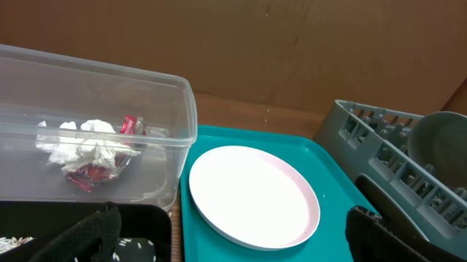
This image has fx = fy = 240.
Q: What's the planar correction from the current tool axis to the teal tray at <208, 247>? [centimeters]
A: Move 2.7 centimeters to the left and 15.6 centimeters down.
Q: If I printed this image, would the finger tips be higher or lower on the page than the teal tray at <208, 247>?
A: In the image, the finger tips appear higher than the teal tray at <208, 247>.
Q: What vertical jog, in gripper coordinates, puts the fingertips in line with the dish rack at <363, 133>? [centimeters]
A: The gripper's vertical error to the dish rack at <363, 133>, expressed in its own frame, is 12.9 centimeters down.
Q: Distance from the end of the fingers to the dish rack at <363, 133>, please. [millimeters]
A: Close to 434 millimeters.
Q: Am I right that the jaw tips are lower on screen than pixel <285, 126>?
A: Yes.
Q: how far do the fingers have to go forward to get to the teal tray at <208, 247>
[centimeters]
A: 10.5 centimeters along the approach axis.
